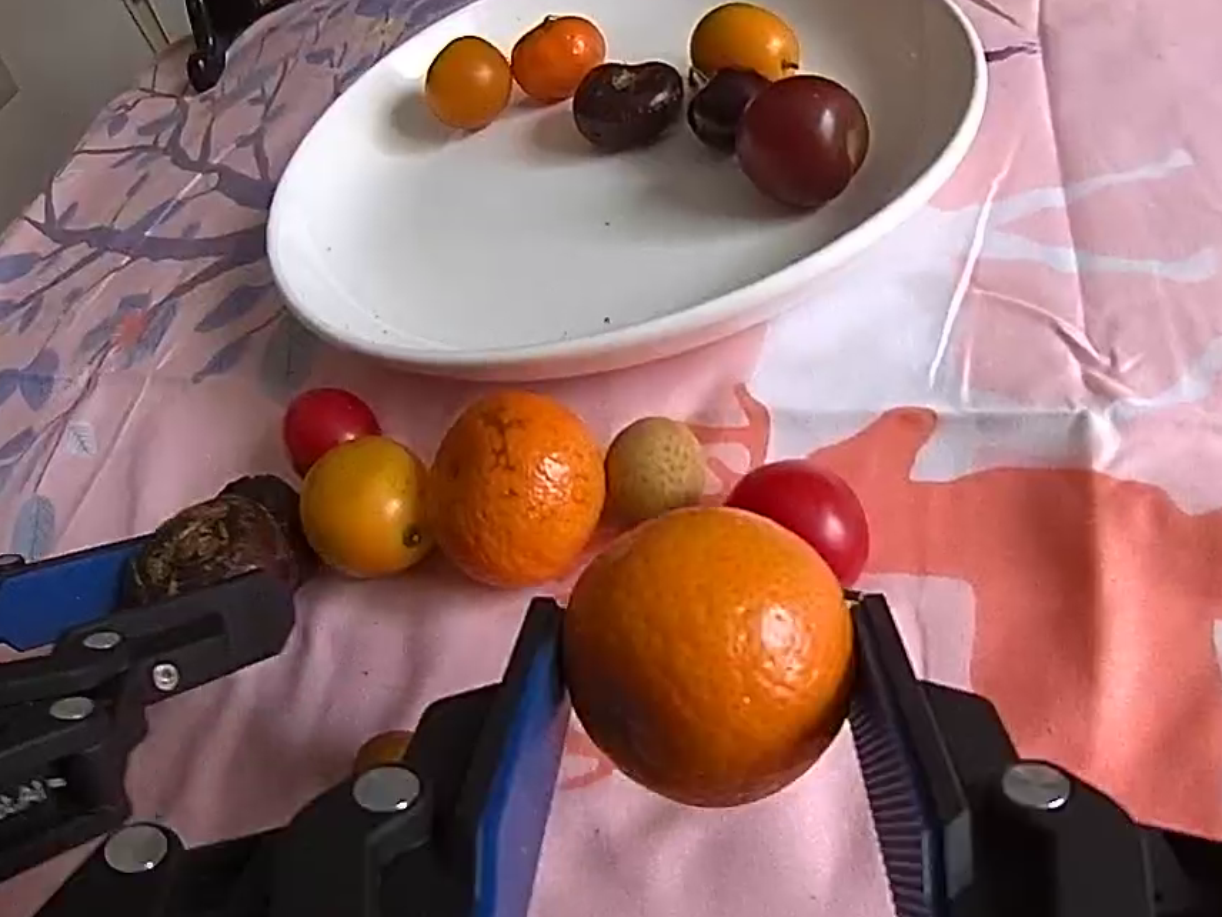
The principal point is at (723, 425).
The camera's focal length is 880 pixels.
Relative to the camera, what is the 3D location of the mandarin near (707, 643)? Give three values in inches along the axes x right, y down, z forward. Answer: [0.0, 1.1, 4.0]
